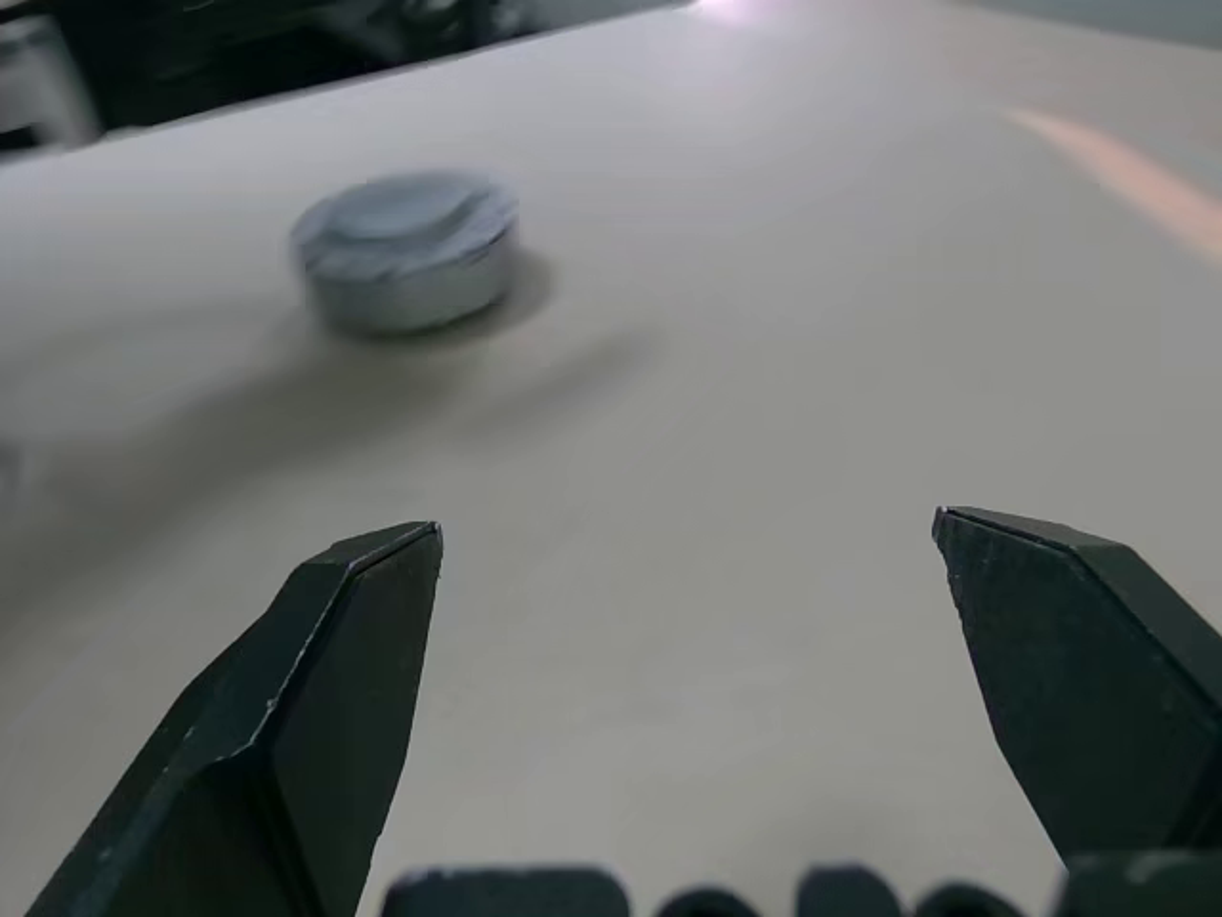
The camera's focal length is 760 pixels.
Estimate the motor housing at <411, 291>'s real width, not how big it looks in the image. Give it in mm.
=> 83 millimeters
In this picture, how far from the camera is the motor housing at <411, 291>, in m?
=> 0.280 meters
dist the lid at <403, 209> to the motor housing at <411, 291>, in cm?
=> 3.9 centimeters
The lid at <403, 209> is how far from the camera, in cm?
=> 29.5 centimeters
